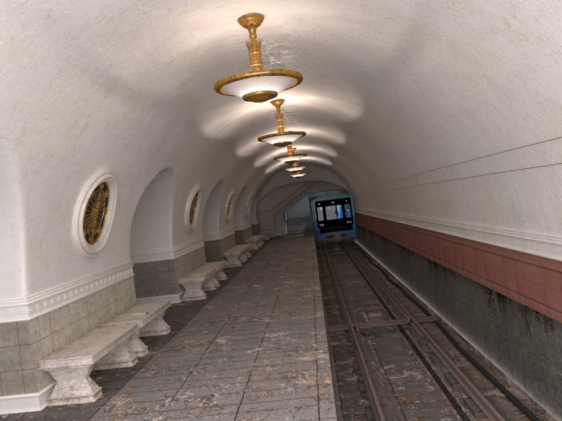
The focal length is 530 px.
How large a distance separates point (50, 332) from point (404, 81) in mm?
5470

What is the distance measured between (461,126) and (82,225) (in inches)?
200

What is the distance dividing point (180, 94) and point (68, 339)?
369cm

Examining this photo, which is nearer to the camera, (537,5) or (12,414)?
(537,5)

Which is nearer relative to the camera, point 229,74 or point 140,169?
point 229,74

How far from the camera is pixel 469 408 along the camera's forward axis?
22.0 feet

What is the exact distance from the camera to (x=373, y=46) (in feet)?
21.1

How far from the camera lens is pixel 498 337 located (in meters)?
7.94

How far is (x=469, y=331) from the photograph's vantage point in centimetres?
949

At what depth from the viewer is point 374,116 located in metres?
10.3

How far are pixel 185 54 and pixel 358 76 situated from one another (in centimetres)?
286

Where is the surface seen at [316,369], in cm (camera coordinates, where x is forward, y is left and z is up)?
(588, -40, -178)

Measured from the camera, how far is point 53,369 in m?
5.68

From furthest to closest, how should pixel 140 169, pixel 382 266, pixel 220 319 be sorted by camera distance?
pixel 382 266 → pixel 220 319 → pixel 140 169

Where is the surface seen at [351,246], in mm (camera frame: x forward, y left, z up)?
(31057, -4171, -2093)

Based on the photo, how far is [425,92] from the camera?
698cm

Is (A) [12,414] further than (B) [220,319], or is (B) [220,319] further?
(B) [220,319]

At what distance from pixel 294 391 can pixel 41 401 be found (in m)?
2.75

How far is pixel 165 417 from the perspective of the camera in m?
4.99

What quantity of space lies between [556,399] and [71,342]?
5.80 metres

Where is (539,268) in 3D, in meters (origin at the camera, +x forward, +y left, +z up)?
(5.93, -2.89, -0.65)

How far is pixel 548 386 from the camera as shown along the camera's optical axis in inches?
250

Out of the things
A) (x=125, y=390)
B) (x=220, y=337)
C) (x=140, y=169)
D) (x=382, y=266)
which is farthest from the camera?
(x=382, y=266)
